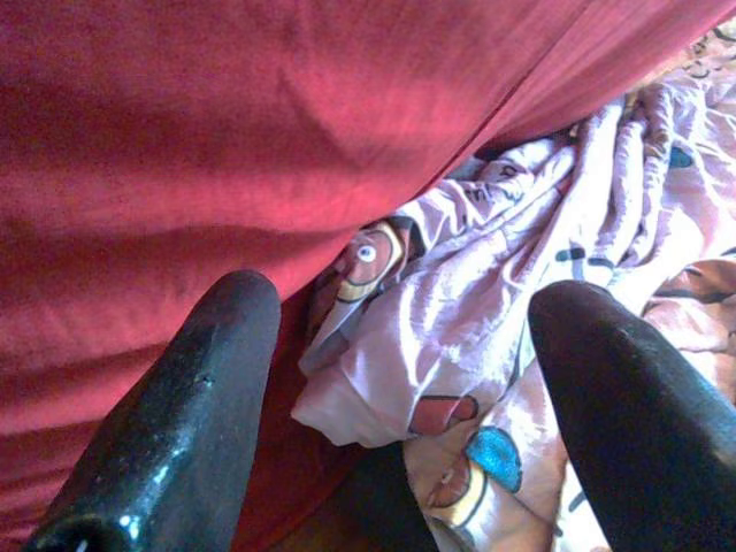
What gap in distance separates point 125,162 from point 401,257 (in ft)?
0.868

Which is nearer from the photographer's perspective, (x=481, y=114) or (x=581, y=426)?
(x=581, y=426)

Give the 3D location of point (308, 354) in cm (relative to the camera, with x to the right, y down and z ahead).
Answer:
(-5.1, 6.7, 38.9)

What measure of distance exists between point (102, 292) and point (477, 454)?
0.958ft

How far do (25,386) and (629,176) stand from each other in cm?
57.1

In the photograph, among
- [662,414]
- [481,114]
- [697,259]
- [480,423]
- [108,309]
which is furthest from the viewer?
[697,259]

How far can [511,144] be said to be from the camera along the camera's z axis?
495 mm

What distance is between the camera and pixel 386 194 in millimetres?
199

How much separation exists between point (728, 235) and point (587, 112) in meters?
0.227

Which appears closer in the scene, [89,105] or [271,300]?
[89,105]

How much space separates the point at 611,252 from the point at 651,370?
41.1cm

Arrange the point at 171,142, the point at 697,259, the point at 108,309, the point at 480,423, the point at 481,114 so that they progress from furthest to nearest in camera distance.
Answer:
the point at 697,259 > the point at 480,423 > the point at 481,114 > the point at 108,309 > the point at 171,142

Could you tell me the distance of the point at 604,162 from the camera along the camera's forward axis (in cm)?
50.4

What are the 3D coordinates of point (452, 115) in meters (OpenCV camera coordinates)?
(0.029, -0.056, 0.165)

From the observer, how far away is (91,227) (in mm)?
98

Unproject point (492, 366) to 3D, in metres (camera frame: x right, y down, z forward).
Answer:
(0.094, 0.070, 0.355)

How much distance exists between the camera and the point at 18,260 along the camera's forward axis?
9.6 centimetres

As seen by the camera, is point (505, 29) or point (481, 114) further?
point (481, 114)

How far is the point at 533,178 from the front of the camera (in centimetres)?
43.7

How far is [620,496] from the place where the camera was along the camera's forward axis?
2.77 inches

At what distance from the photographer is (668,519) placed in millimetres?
61

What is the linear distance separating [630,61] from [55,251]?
45.2 centimetres

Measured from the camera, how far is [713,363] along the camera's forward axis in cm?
38.4
